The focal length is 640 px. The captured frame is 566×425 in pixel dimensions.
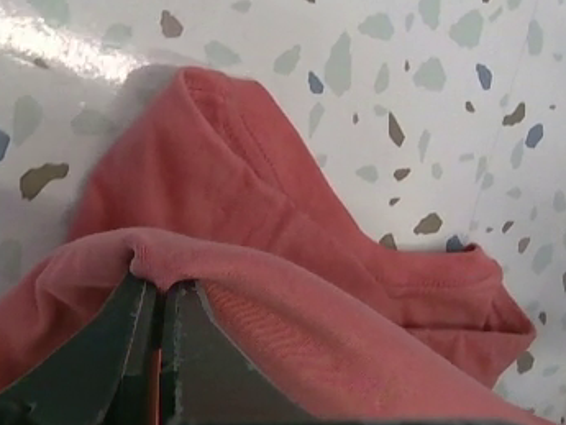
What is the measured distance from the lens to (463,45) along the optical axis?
0.33 m

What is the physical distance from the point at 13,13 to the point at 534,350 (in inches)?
14.10

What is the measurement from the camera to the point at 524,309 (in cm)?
40.4

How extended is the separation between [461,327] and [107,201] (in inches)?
8.38

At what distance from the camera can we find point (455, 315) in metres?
0.35

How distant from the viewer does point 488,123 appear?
0.35 meters

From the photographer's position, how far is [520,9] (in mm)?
346

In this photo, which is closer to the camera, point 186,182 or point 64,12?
point 64,12

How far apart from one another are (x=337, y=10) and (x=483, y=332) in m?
0.19

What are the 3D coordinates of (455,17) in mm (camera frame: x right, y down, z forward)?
(84, -96, 321)

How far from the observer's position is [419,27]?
1.013 feet

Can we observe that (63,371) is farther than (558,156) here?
No

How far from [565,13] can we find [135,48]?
25.6 cm

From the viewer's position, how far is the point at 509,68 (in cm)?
35.1

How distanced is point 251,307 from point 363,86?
0.17 meters

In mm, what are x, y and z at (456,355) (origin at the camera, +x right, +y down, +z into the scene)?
(88, 73, 348)

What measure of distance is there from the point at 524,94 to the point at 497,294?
0.11 meters

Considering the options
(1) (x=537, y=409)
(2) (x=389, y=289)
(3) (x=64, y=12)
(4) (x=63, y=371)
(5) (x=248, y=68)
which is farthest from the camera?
(1) (x=537, y=409)

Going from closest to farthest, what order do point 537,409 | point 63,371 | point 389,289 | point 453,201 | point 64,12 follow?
1. point 63,371
2. point 64,12
3. point 389,289
4. point 453,201
5. point 537,409

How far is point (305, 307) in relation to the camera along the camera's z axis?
16.8 centimetres

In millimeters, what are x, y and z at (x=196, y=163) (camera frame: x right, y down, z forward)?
(-32, -18, 234)

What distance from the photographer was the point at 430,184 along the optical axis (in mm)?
335

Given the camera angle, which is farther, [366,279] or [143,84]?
[366,279]
